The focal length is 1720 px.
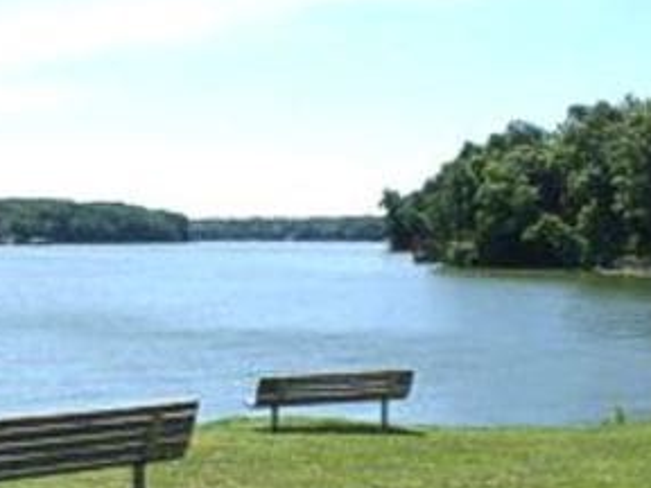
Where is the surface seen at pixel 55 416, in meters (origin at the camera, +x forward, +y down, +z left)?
(13.31, 1.35, 2.10)

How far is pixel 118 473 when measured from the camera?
17.8 meters

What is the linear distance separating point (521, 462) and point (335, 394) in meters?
6.03

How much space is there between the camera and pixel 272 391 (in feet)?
76.4

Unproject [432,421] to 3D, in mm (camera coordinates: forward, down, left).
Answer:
(34426, 3504, -2107)

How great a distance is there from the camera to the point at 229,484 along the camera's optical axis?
52.8 ft

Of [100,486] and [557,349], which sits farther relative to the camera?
[557,349]

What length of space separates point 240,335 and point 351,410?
1486 inches

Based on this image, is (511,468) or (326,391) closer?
(511,468)

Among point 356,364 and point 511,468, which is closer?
point 511,468

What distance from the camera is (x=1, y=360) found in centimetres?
5870

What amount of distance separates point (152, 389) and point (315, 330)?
30061 mm

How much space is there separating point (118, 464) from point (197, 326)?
64883mm

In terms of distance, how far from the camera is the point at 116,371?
53.0 meters

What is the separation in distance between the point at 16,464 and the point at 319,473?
469 centimetres

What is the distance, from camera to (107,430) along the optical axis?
44.9 ft

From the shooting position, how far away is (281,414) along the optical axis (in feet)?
92.9

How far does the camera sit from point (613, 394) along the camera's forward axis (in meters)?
42.3

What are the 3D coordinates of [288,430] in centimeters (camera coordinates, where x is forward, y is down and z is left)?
(2320, 250, 51)

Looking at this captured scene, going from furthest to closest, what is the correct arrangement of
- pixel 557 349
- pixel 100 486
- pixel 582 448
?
1. pixel 557 349
2. pixel 582 448
3. pixel 100 486

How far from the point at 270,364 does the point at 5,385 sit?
976cm

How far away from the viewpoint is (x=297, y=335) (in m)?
72.0

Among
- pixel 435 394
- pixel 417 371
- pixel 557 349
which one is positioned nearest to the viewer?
pixel 435 394
